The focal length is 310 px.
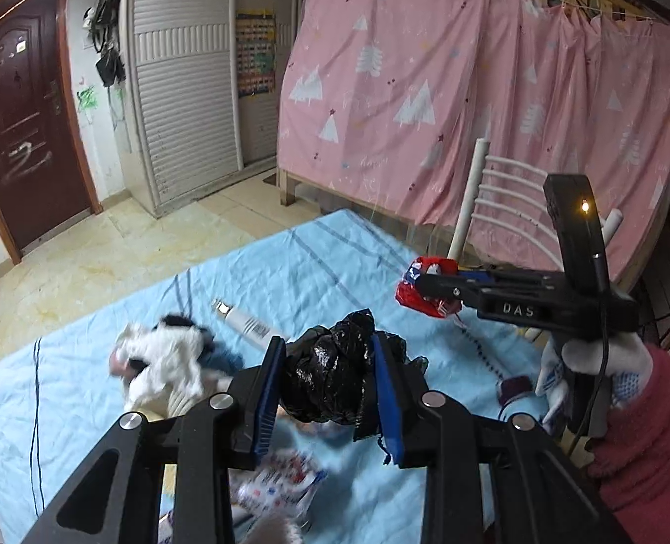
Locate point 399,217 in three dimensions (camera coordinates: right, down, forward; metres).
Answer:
(0.317, -0.264, 1.449)

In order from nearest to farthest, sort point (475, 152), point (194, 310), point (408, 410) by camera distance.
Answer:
point (408, 410) < point (194, 310) < point (475, 152)

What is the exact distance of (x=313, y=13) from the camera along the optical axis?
1.223 m

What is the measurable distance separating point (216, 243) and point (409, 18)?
155.4 cm

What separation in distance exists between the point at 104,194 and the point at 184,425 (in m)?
2.629

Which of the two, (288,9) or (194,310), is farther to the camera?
(288,9)

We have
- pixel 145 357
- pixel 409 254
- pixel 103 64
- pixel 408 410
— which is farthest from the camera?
pixel 103 64

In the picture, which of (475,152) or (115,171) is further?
(115,171)

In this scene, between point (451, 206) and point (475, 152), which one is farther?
point (451, 206)

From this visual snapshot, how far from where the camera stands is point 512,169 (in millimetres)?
1128

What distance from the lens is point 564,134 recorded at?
2.870 feet

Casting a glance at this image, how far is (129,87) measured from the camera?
1.186 meters

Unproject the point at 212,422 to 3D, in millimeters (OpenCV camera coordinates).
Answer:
(-30, 37, 64)

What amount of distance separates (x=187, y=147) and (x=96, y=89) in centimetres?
92.8

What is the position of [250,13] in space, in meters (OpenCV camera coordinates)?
(-0.583, -1.825, 1.508)

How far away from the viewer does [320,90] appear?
139.3 centimetres

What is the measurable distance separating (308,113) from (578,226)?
62.89 inches

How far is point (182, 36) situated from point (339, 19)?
37.49 inches

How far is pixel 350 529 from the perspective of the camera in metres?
0.151

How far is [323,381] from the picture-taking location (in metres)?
0.097

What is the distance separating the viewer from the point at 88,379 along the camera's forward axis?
20.9 centimetres

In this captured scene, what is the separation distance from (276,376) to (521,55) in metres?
1.428

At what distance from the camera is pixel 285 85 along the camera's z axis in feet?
4.868
